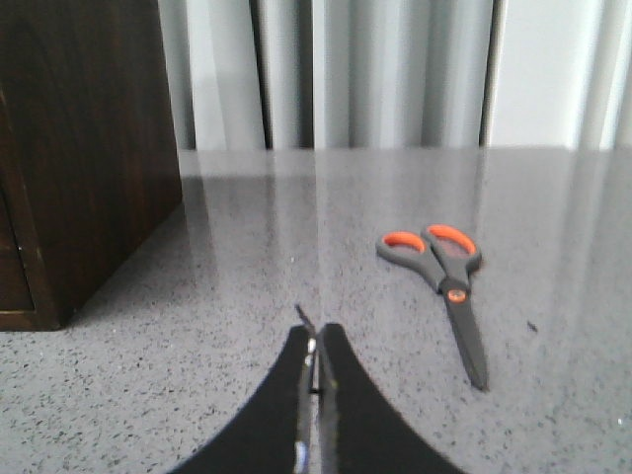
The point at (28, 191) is nine centimetres above the table.
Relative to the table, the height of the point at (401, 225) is zero centimetres.
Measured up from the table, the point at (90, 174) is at eight centimetres.
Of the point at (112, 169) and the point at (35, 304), the point at (35, 304) is lower.
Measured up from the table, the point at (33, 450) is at zero centimetres.
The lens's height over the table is seventeen centimetres.
